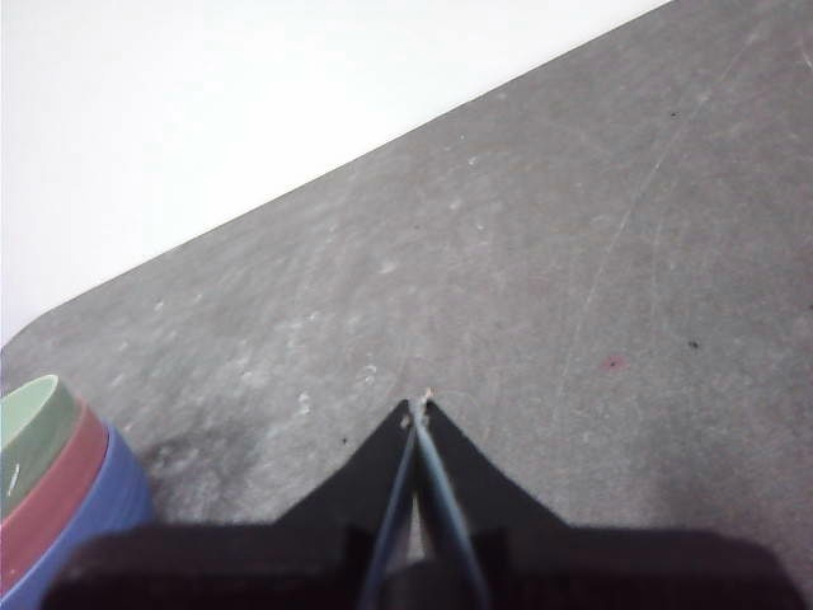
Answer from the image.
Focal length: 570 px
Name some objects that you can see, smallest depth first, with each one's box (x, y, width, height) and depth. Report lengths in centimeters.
- pink bowl: [0, 404, 108, 191]; 26.6 cm
- green bowl: [0, 375, 79, 142]; 27.9 cm
- blue bowl: [0, 424, 154, 186]; 30.9 cm

